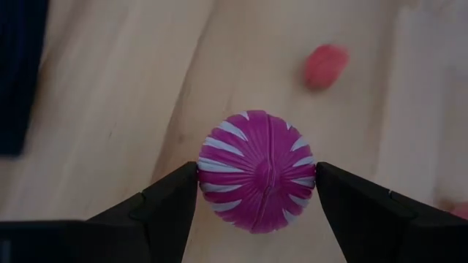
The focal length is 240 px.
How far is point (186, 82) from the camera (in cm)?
14.8
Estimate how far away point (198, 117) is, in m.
0.145
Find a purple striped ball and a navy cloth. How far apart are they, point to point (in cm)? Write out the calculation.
Purple striped ball: pixel (257, 164), depth: about 9.6 cm
Navy cloth: pixel (23, 13), depth: about 13.2 cm
Offset across the image: about 15.2 cm
Depth offset = 13.2 - 9.6 = 3.6 cm
Straight-line distance = sqrt(offset across the image^2 + depth offset^2) = sqrt(15.2^2 + 3.6^2) = 15.6 cm
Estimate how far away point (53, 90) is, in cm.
13.3
